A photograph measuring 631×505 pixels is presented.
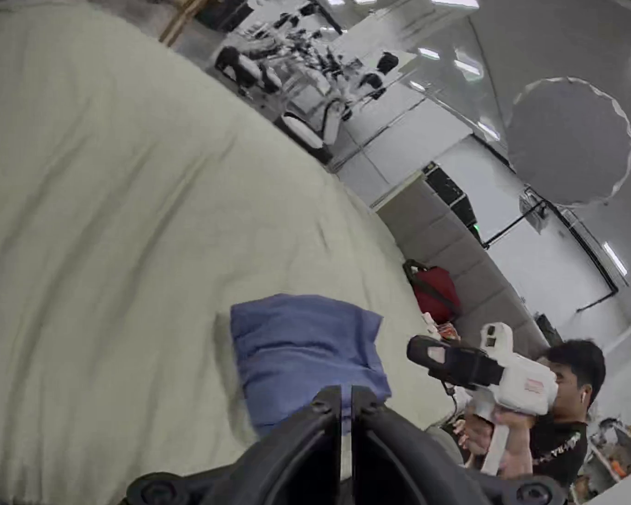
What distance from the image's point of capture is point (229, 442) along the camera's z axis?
166 mm

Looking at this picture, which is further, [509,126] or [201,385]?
[509,126]

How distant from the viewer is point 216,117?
1.917 ft

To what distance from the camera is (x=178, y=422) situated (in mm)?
150

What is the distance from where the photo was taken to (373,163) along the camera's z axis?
3243 millimetres

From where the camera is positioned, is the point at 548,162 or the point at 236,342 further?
the point at 548,162

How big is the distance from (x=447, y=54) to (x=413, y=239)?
796.7 centimetres

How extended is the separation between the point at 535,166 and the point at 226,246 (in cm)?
166.6

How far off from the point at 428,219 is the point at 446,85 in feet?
27.915

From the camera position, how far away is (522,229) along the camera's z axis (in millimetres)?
5354

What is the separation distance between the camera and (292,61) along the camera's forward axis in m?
3.861

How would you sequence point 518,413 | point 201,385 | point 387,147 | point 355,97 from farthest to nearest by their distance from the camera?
point 387,147, point 355,97, point 518,413, point 201,385

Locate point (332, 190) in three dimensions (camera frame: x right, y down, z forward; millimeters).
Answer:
(65, -244, 1020)

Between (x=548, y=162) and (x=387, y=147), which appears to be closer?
(x=548, y=162)

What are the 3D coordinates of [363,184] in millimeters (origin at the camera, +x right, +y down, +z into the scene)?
(594, -876, 3247)

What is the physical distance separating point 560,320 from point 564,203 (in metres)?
5.733

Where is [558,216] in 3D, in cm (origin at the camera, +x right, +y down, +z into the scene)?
(581.6, -103.4, 444.2)

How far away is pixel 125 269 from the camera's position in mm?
196

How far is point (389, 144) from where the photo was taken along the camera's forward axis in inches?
124.53

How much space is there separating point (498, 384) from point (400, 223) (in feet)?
3.867

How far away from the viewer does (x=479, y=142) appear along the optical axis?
6602 millimetres

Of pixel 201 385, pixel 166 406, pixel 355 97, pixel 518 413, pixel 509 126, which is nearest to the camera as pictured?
pixel 166 406

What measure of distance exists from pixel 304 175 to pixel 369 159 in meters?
2.770
